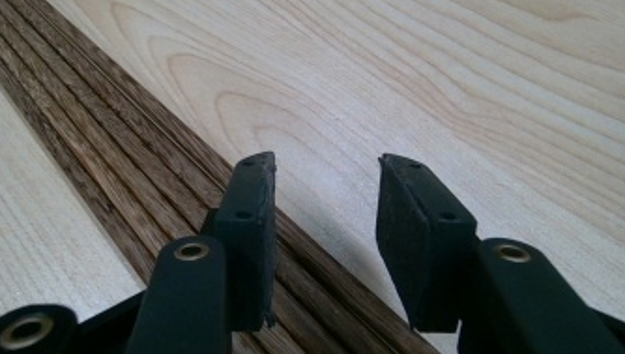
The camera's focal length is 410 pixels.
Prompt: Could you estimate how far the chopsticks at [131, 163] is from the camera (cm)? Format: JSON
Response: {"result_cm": 13.5}

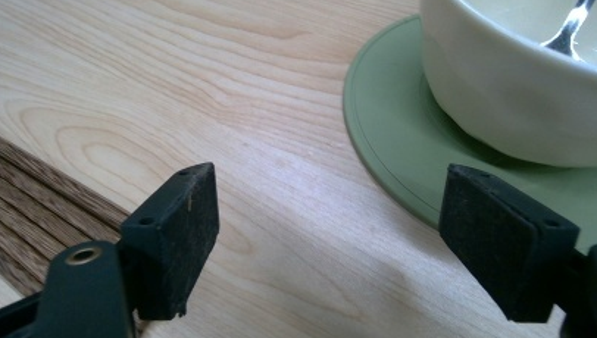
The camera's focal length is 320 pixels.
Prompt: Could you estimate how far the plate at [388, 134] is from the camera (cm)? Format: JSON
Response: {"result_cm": 15.0}

